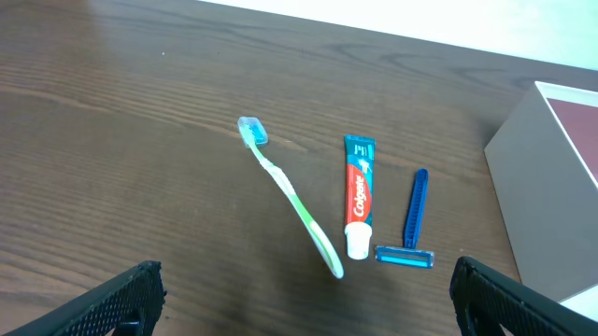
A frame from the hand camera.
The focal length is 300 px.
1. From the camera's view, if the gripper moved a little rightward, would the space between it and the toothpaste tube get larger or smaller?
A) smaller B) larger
A
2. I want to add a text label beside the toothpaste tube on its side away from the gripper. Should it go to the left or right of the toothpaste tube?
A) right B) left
A
